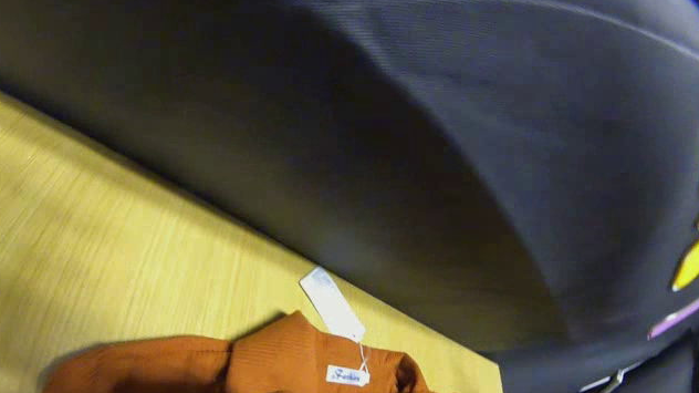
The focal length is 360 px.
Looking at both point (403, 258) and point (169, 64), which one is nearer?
point (169, 64)

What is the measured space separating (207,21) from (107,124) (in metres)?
0.113

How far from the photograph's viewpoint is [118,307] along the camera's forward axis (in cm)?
15.7

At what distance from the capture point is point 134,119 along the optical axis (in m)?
0.178

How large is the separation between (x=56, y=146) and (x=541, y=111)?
0.280 m

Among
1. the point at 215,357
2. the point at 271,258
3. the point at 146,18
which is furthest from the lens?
the point at 271,258

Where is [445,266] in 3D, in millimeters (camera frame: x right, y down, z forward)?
(84, 64, 292)

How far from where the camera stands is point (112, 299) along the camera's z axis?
6.18 inches

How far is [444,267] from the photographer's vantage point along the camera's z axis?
294 mm

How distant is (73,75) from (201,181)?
0.122 meters

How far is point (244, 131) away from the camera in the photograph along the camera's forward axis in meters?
0.185

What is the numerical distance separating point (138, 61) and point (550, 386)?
1003mm

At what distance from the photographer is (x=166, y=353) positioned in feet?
0.511

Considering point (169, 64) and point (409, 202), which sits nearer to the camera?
point (169, 64)

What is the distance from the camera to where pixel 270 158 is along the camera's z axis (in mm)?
205

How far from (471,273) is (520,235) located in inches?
3.12

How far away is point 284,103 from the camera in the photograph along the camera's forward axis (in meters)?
0.167

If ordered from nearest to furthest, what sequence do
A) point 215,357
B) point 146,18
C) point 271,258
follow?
point 146,18 → point 215,357 → point 271,258

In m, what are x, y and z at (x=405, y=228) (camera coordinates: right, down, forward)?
(0.041, 0.025, 0.256)

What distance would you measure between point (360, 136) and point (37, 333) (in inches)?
8.06

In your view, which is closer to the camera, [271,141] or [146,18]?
[146,18]

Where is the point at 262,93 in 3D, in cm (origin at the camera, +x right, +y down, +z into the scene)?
(-3.9, -5.8, 16.1)

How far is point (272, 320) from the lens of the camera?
24.7cm
